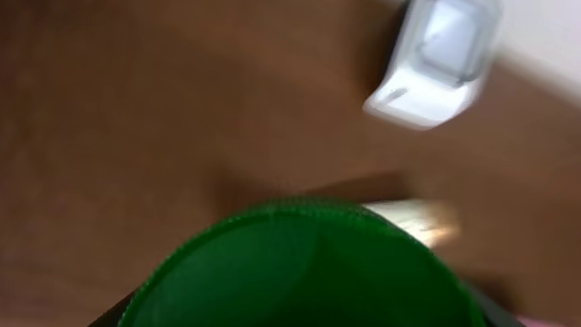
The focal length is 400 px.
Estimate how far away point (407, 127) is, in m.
0.454
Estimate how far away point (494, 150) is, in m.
0.489
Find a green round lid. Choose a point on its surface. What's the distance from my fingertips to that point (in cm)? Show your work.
Where the fingertips would meet: at (303, 304), depth ≈ 9.5 cm
Green round lid: at (301, 296), depth ≈ 7.2 cm
Ahead = object depth - fingertip depth = 7.2 - 9.5 = -2.3 cm
Right of the fingertips ≈ 0.0 cm
Down from the fingertips ≈ -1.0 cm
Total distance = √(ahead² + right² + down²) = √((-2.3)² + 0.0² + (-1.0)²) = 2.5 cm
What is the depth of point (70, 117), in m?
0.346
